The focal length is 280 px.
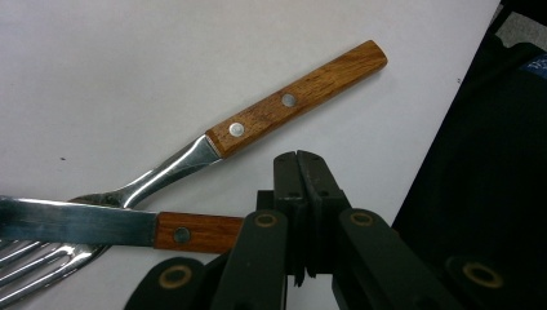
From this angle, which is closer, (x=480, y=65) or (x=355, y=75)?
(x=355, y=75)

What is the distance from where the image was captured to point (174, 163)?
0.364ft

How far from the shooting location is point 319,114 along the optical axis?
0.137 meters

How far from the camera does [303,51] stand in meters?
0.144

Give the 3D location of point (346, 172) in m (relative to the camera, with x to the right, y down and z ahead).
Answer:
(0.034, 0.008, 0.132)

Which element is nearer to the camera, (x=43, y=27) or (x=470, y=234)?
(x=43, y=27)

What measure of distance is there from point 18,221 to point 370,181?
0.464 feet

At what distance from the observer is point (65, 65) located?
0.117 meters

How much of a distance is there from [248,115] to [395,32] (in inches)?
4.18

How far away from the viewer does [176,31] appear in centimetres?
13.1

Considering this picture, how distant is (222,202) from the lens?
11.7 cm

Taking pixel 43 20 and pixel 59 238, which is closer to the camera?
pixel 59 238

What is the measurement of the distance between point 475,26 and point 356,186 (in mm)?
138

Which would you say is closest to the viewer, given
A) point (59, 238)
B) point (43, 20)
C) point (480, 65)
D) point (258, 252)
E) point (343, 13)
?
point (258, 252)

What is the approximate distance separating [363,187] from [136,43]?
0.124 meters

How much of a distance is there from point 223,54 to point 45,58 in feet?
0.242

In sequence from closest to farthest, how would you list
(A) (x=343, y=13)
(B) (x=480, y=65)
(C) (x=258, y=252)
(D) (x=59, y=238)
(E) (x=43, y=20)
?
(C) (x=258, y=252), (D) (x=59, y=238), (E) (x=43, y=20), (A) (x=343, y=13), (B) (x=480, y=65)

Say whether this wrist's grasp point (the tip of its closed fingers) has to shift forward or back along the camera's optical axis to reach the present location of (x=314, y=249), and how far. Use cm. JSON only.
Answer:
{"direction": "back", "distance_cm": 3.8}

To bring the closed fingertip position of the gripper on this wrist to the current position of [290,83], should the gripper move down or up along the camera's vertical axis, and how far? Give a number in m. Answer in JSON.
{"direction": "up", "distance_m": 0.043}

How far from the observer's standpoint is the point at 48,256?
0.098 meters

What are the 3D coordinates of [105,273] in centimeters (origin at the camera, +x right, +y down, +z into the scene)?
(-6.1, 4.3, 10.1)

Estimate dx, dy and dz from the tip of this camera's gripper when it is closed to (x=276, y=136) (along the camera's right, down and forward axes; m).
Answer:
(-0.008, -0.016, 0.016)

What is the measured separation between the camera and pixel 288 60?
141 mm

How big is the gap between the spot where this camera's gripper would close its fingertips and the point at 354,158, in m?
0.037

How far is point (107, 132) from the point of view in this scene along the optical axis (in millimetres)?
114

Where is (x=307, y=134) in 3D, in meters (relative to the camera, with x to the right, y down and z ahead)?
(0.016, -0.010, 0.133)

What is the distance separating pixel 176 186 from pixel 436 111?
0.139 m
